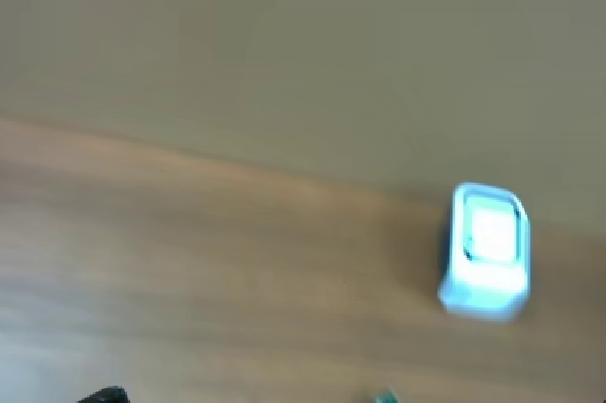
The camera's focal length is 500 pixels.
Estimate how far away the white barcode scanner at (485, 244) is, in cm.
58.0
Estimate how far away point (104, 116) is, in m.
0.558
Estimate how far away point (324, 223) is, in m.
0.601
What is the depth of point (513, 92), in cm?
52.1
